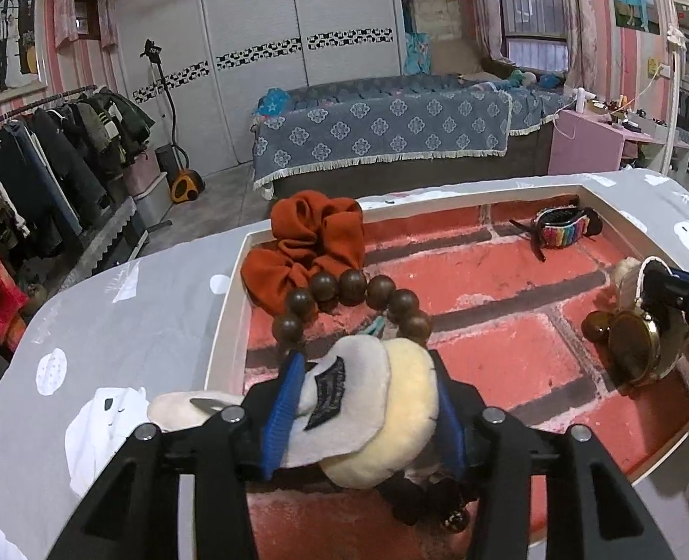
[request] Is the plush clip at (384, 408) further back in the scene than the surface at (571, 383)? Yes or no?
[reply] no
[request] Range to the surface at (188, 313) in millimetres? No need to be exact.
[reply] roughly 229 millimeters
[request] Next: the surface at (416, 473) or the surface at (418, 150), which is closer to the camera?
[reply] the surface at (416, 473)
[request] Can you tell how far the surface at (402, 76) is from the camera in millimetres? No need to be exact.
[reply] roughly 2670 millimeters
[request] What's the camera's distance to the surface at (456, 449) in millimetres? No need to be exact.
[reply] roughly 65 millimeters
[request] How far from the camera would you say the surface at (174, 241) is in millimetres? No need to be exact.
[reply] roughly 2032 millimeters
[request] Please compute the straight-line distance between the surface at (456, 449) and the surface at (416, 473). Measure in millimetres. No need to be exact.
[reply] roughly 66 millimeters
